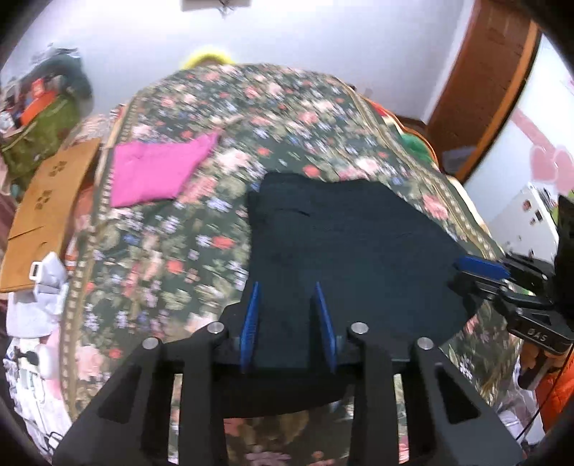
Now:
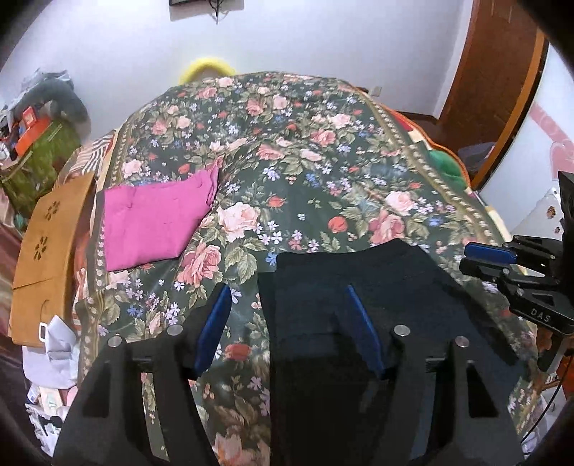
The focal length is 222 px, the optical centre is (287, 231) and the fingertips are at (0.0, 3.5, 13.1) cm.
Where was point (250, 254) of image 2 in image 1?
[241, 181]
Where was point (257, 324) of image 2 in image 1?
[242, 226]
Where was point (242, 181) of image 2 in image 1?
[238, 138]
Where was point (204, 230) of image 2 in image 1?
[204, 167]
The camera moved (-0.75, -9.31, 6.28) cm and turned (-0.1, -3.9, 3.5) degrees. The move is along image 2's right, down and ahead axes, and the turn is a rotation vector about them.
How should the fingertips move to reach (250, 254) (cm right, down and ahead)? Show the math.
Same point in image 1: (241, 181)
Lens distortion: small
Without the rotation = (241, 181) rotated by (0.1, 3.9, -3.5) degrees = (254, 184)
Parallax in y = 184 - 254 = -70 px
Pixels from centre = 184 - 231 = -47 px
Depth = (focal length × move down - pixels from centre × move ahead) / parallax = (222 × (-9.31) - (-47) × 6.28) / (-70) = (-2066.82 - (-295.16)) / (-70) = -1771.66 / (-70) = 25.3 cm
Right of the camera = (x - centre x) × depth / focal length = (250 - 287) × 25.3 / 222 = -4.2 cm
Down from the camera = (y - centre y) × depth / focal length = (254 - 231) × 25.3 / 222 = 2.6 cm
From the fingertips = (right, down, depth) - fingertips = (-4.2, 2.6, 25.3) - (0.0, 3.5, 13.1) = (-4.2, -0.9, 12.2) cm
Between the fingers? no
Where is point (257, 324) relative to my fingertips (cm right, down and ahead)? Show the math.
Same point in image 1: (242, 226)
Lens distortion: too large to triangulate
Estimated depth ≈ 19.8 cm
Right of the camera ≈ -3.0 cm
Down from the camera ≈ 8.9 cm
From the fingertips = (right, down, depth) - fingertips = (-3.0, 8.9, 19.8) - (0.0, 3.5, 13.1) = (-3.0, 5.4, 6.7) cm
Between the fingers? no
